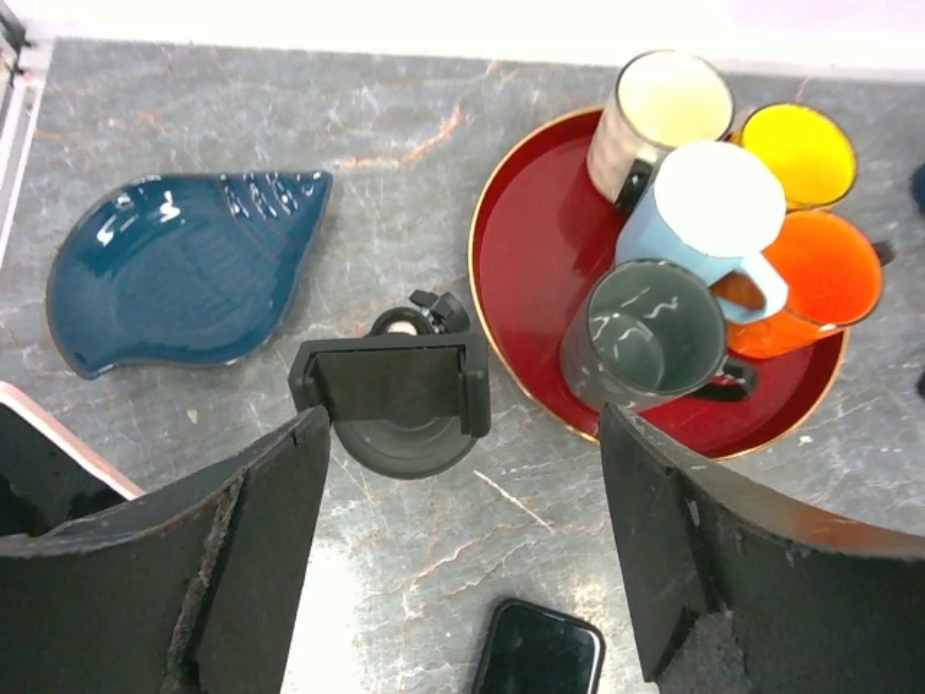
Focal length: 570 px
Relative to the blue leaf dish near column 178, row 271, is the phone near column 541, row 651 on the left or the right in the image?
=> Right
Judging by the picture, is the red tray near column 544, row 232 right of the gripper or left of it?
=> Right
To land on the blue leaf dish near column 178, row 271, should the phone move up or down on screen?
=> Up
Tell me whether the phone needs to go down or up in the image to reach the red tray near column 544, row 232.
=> Up
